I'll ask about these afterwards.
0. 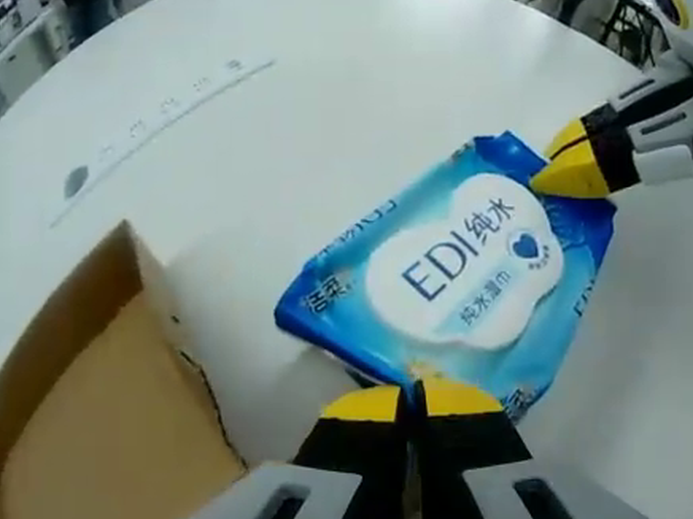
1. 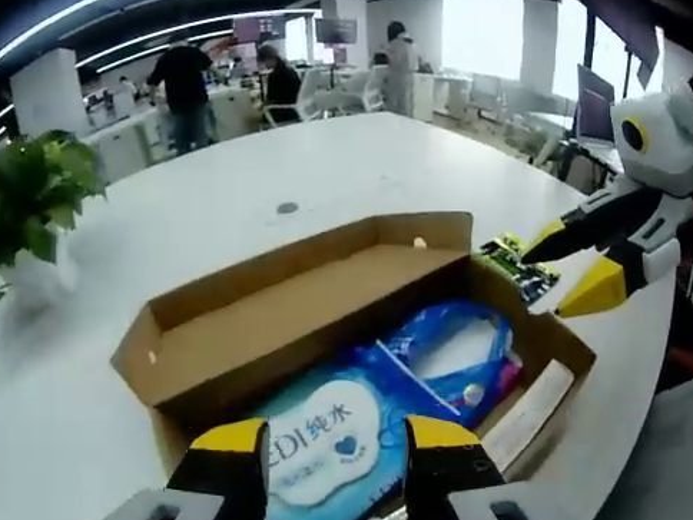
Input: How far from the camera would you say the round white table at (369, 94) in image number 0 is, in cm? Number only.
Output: 27.1
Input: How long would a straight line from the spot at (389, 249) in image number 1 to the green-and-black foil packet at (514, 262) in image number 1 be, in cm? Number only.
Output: 19.7
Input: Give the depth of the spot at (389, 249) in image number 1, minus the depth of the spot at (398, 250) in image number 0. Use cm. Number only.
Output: 20.2
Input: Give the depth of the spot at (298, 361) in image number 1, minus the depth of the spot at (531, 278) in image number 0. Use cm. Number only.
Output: 6.0
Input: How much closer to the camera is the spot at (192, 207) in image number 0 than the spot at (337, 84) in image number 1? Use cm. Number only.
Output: 308.2
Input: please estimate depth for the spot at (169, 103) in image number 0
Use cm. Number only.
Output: 29.1
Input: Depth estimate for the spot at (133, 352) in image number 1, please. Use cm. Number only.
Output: 17.7
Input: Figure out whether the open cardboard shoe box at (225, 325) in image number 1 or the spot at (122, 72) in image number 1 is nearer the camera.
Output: open cardboard shoe box at (225, 325) in image number 1
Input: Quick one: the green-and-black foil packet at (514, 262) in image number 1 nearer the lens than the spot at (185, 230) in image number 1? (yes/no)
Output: yes
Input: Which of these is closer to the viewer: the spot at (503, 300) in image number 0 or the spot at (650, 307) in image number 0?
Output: spot at (503, 300) in image number 0
